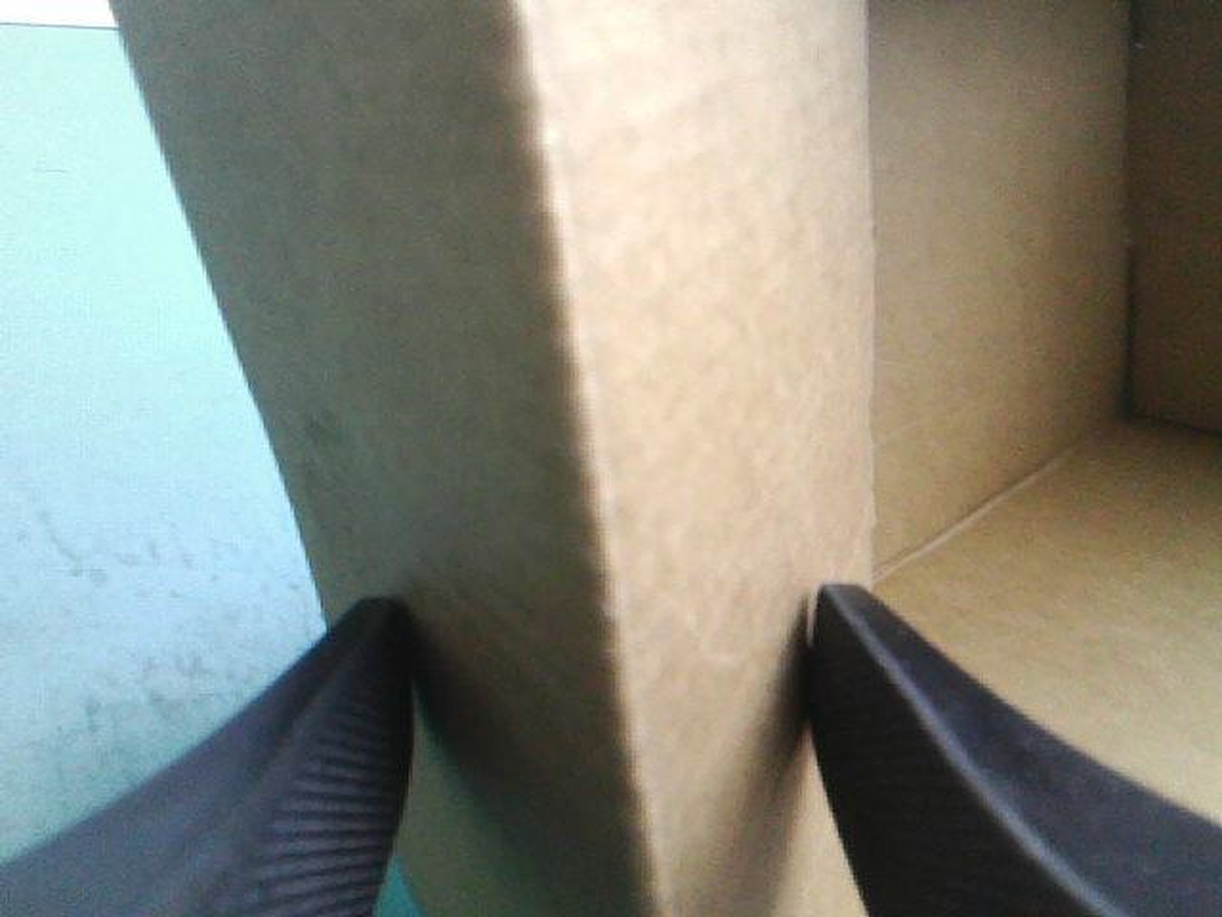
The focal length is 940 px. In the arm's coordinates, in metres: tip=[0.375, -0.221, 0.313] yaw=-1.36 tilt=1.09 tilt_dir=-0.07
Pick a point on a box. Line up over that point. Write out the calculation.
Box: at (631, 383)
Spot straight below the gripper: (615, 659)
Offset right in the image: about -0.025 m
Offset up in the image: about -0.001 m
Image right, in the arm's axes = (cos(yaw), sin(yaw)) = (cos(-1.36), sin(-1.36)) = (0.209, -0.978)
Image up, in the arm's axes = (-sin(yaw), cos(yaw)) = (0.978, 0.209)
Move = offset right * image right + offset up * image up = -0.025 * (0.209, -0.978) + (-0.001) * (0.978, 0.209) = (-0.006, 0.024) m
Target = tip + move = (0.375, -0.221) + (-0.006, 0.024) = (0.369, -0.197) m
Length of the move = sqrt((-0.006)^2 + 0.024^2) = 0.025 m
Lined up before moving (within 0.02 m)? 0.025 >= 0.02, so no
